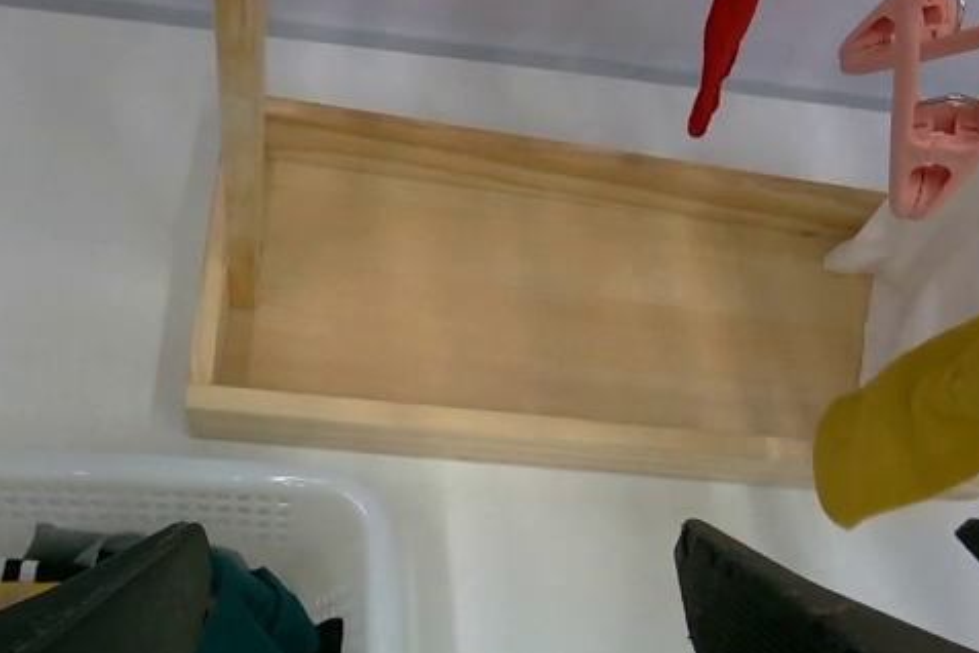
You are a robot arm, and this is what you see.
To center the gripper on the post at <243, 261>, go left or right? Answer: left
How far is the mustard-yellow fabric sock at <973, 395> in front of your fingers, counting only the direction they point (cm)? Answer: 16.4 centimetres
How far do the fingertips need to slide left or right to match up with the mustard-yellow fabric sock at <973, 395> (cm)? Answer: right 24.1 centimetres
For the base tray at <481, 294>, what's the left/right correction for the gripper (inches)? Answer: right 1.3 inches
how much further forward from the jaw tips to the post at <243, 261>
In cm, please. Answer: 31.6 centimetres
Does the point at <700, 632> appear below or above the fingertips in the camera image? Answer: below
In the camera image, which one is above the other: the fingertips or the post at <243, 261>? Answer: the post at <243, 261>
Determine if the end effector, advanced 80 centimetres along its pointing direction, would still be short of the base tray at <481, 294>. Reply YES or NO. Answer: NO
